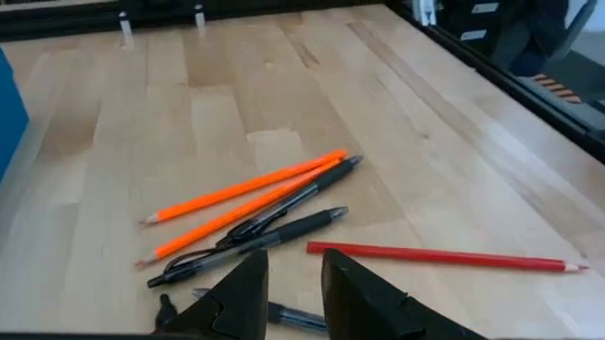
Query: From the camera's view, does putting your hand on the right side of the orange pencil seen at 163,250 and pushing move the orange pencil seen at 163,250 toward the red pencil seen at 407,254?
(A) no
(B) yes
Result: (A) no
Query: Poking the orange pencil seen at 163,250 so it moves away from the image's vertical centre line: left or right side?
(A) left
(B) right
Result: (B) right
